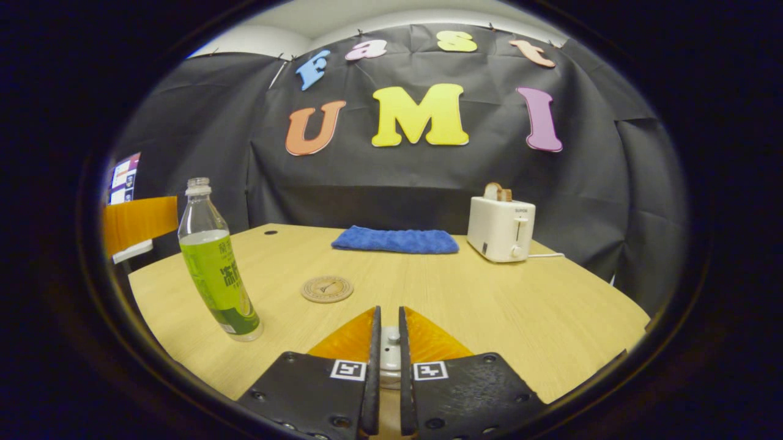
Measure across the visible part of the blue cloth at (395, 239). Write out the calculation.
True size ≈ 35.5 cm
Opposite edges: (338, 237), (456, 243)
Apparent size = √((456 − 338)² + (243 − 237)²) = 118 px
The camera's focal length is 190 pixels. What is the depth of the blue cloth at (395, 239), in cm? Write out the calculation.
Distance from the camera = focal length × true size ÷ apparent size = 190 × 35.5 ÷ 118 = 57.2 cm
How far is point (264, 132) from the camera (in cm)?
78.0
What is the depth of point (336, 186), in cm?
73.1
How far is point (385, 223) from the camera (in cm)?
72.5
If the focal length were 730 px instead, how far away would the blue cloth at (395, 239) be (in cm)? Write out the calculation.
Distance from the camera = focal length × true size ÷ apparent size = 730 × 35.5 ÷ 118 = 219.6 cm
